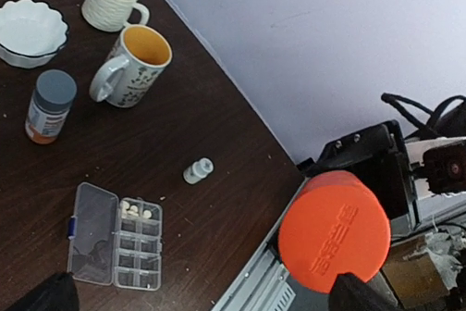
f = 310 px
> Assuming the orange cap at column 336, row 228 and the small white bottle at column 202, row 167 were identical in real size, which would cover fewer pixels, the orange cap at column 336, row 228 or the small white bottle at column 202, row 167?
the small white bottle
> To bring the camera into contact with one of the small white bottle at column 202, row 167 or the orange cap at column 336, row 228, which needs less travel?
the orange cap
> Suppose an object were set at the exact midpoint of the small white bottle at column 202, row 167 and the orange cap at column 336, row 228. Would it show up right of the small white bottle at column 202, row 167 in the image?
yes
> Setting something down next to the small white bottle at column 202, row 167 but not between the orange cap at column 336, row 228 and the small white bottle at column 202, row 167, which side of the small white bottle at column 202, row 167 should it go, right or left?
left
